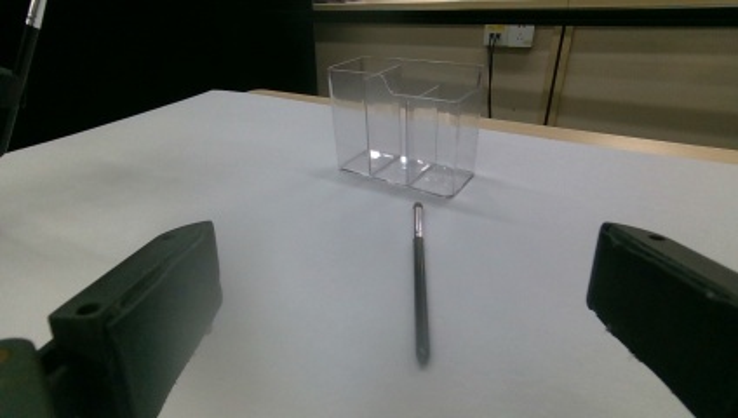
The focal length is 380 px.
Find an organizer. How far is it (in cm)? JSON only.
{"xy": [406, 101], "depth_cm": 30.4}
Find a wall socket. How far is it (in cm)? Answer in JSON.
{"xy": [514, 35], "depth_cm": 135.4}
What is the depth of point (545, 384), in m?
0.18
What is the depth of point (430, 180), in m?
0.33
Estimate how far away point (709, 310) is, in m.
0.06
